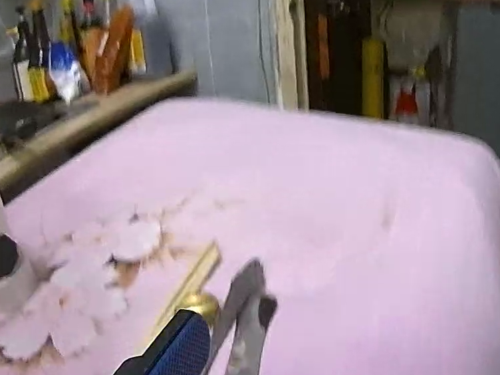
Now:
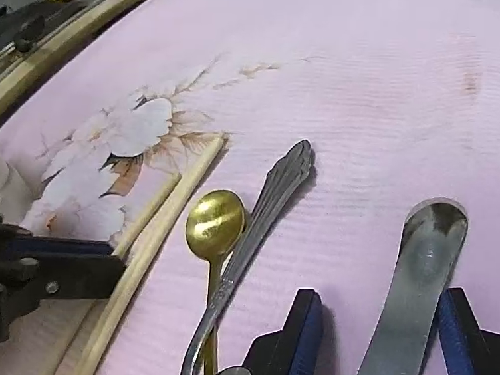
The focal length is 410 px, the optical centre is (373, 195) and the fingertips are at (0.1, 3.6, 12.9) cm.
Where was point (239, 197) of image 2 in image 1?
[216, 297]
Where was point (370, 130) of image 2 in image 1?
[311, 254]
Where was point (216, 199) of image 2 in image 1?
[203, 296]
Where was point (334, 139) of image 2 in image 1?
[284, 260]
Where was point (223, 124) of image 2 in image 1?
[203, 243]
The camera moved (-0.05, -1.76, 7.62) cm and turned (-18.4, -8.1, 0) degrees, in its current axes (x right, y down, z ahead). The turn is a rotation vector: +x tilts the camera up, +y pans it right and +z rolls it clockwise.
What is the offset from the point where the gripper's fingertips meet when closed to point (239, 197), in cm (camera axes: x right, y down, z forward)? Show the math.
In image 1: (216, 297)
Lens distortion: too large to triangulate
Depth: about 17.3 cm
Right of the camera: about -5.9 cm
Down from the camera: about 0.1 cm
Offset = (right, down, depth) - fingertips = (-5.9, 0.1, 17.3) - (0.1, 3.6, 12.9) = (-6.0, -3.5, 4.4) cm
Is that point where the fingertips would close? no
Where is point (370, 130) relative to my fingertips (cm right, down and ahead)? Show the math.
In image 1: (311, 254)
Lens distortion: small
Without the rotation = (311, 254) rotated by (18.4, 8.1, 0) degrees = (370, 121)
Shift in y = 121 - 130 = -9 px, too small to triangulate
Depth: about 19.2 cm
Right of the camera = (x - centre x) * depth / focal length = (370 - 373) * 19.2 / 410 = -0.1 cm
Down from the camera = (y - centre y) * depth / focal length = (130 - 195) * 19.2 / 410 = -3.0 cm
Offset = (right, down, depth) - fingertips = (-0.1, -3.0, 19.2) - (0.1, 3.6, 12.9) = (-0.2, -6.6, 6.3) cm
Is that point where the fingertips would close? no
